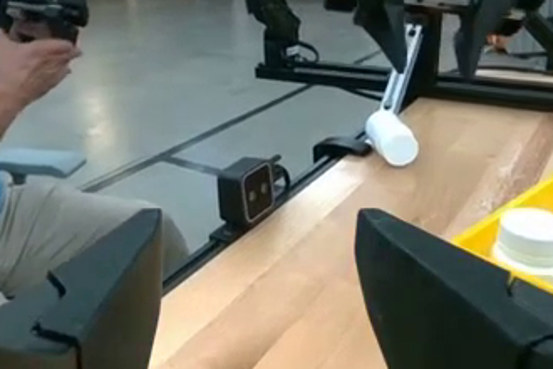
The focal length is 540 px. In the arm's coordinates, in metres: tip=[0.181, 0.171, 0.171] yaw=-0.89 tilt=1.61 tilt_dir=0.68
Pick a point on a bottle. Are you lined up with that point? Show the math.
Bottle: pixel (532, 245)
Spot straight below the gripper: below the image
Error right in the image ≈ 0.160 m
Error up in the image ≈ 0.165 m
Image right, in the arm's axes = (cos(yaw), sin(yaw)) = (cos(-0.89), sin(-0.89)) = (0.629, -0.777)
Image up, in the arm's axes = (-sin(yaw), cos(yaw)) = (0.777, 0.629)
Move = error right × image right + error up × image up = 0.160 × (0.629, -0.777) + 0.165 × (0.777, 0.629) = (0.229, -0.021) m
Goal = tip + move = (0.181, 0.171) + (0.229, -0.021) = (0.410, 0.150) m
Length of the move = √(0.229² + (-0.021)²) = 0.230 m
Lined up (within 0.02 m)? 0.230 ≥ 0.02, so no
